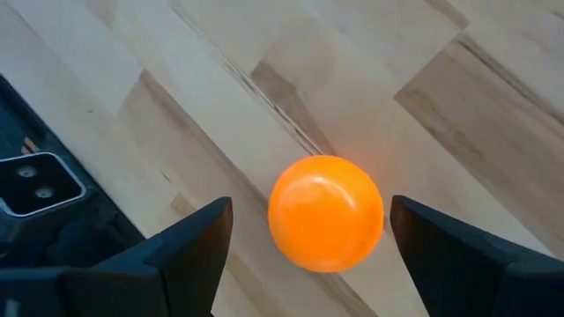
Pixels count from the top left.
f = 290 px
[INFO] required jaw opening for the orange fruit: 2 in
[INFO] the wooden table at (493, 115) z-depth: 5 in
[INFO] the orange fruit camera range: 4 in
[INFO] true distance the wooden table to the orange fruit at (326, 211): 4 in
